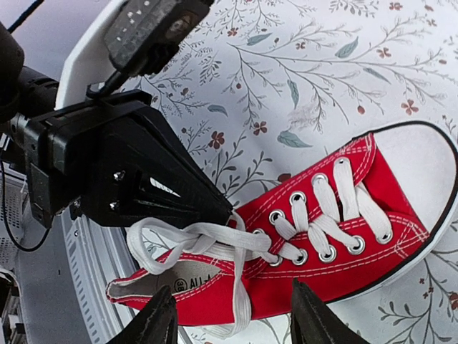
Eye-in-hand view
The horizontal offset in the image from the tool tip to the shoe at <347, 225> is 60 mm to the right.
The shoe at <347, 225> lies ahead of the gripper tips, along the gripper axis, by 30 mm.
